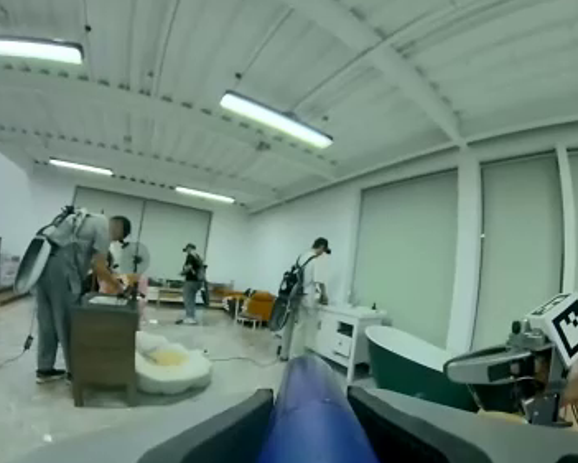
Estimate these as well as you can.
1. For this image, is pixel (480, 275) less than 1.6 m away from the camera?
No
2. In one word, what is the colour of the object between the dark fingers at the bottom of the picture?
Blue
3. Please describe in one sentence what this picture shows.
The picture shows a large, bright room in which several people wearing backpacks stand near pieces of furniture, with a green tub on the right and a blue object between dark gripper fingers in the foreground.
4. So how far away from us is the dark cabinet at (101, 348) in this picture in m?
Approx. 1.39 m
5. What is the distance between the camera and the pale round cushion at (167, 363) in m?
Approx. 1.95 m
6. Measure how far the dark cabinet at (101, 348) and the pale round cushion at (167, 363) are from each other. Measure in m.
Approx. 0.71 m
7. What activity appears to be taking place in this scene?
Several people wearing backpacks appear to be working at separate pieces of furniture.
